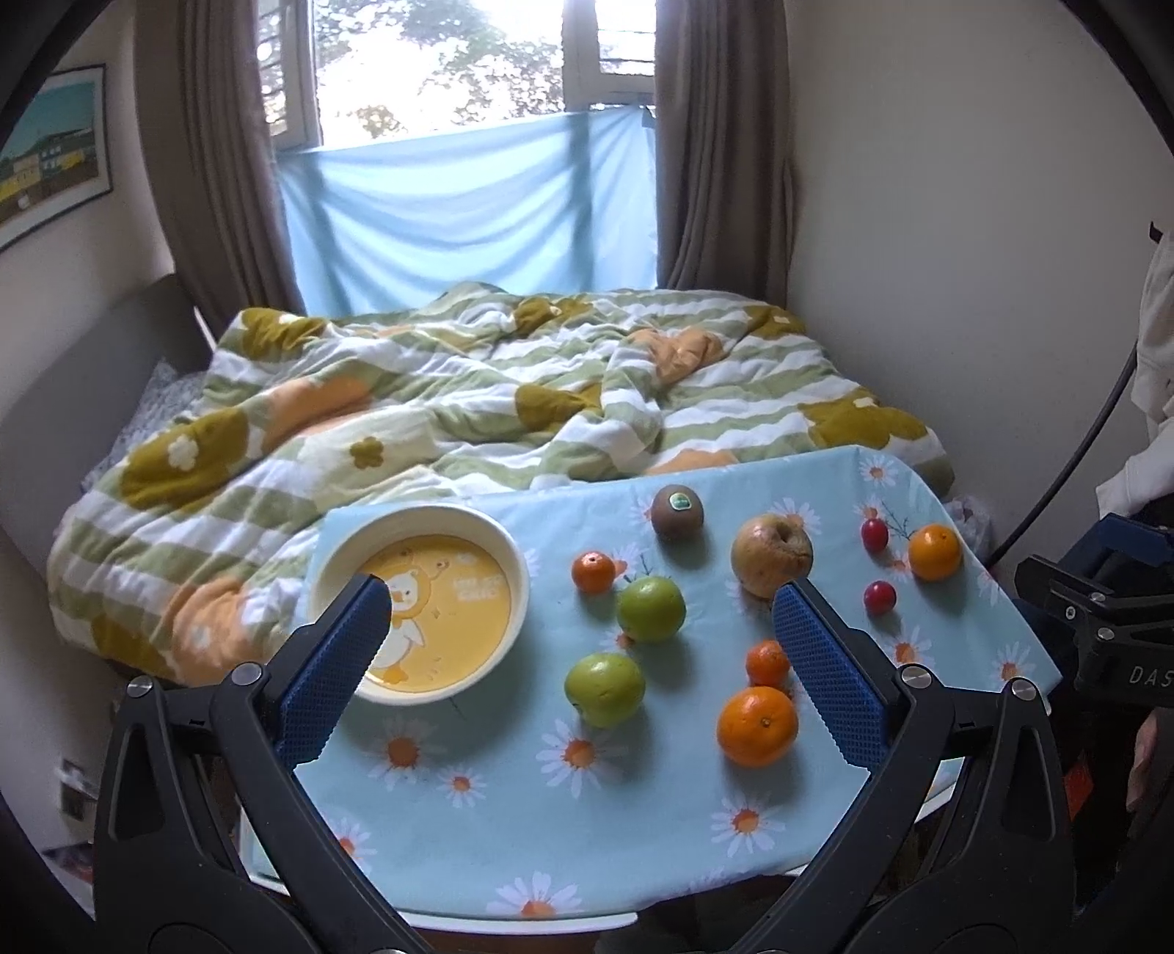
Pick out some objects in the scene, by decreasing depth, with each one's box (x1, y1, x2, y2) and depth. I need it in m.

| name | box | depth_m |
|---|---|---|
| light blue cloth | [279, 107, 657, 318] | 1.399 |
| brown curtain | [656, 0, 791, 305] | 0.993 |
| brown kiwi | [650, 484, 704, 542] | 0.402 |
| yellow bowl | [308, 503, 530, 706] | 0.380 |
| small red tomato | [861, 517, 889, 554] | 0.378 |
| small red tomato | [572, 551, 616, 595] | 0.365 |
| brown apple | [731, 513, 814, 600] | 0.330 |
| small red tomato | [863, 580, 897, 616] | 0.324 |
| green fruit | [616, 576, 686, 642] | 0.316 |
| green fruit | [564, 653, 646, 729] | 0.265 |
| light blue cloth | [297, 448, 1059, 918] | 0.241 |

